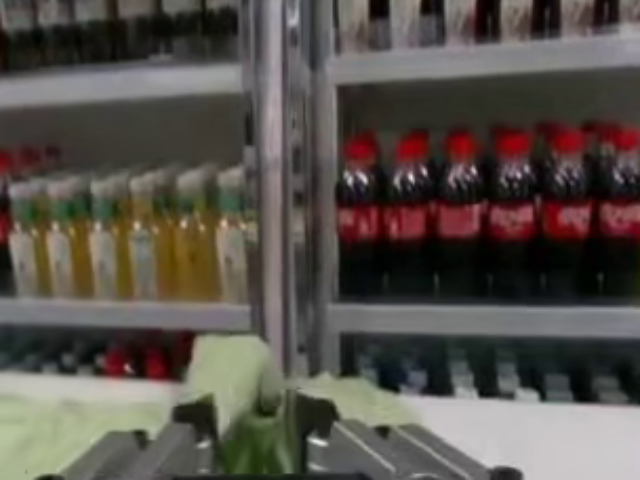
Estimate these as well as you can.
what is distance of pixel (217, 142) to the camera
Maybe 137.1 cm.
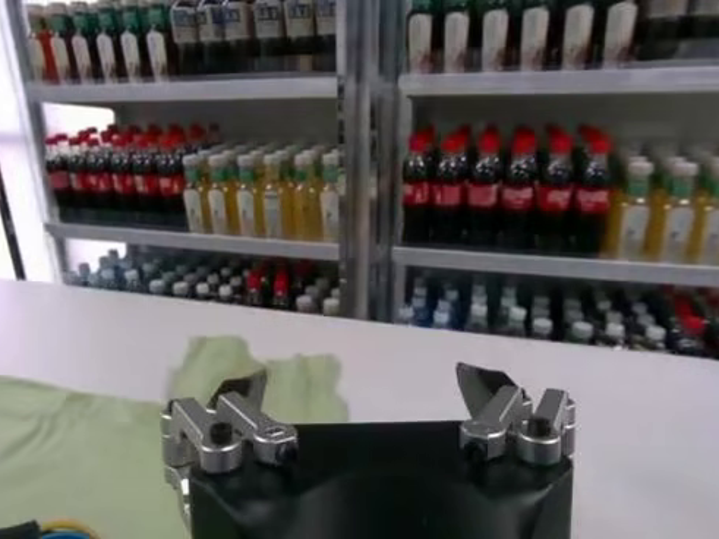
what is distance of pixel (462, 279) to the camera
Maybe 123.8 cm.
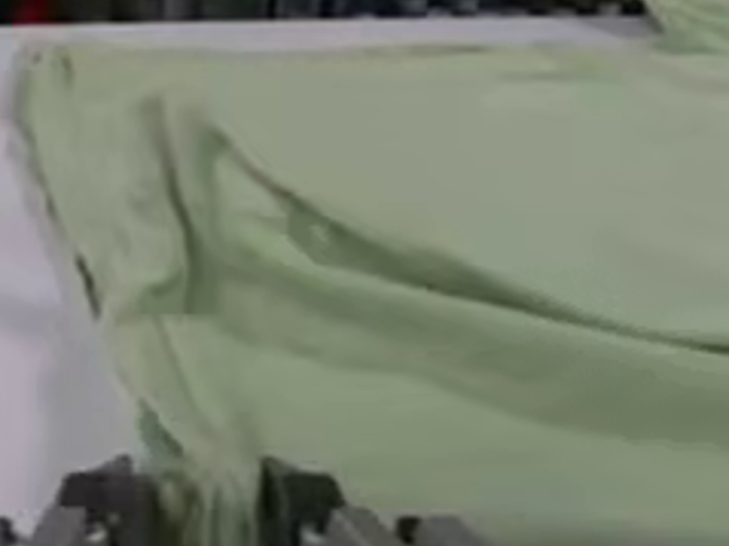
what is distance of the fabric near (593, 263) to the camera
Maybe 36.0 cm.
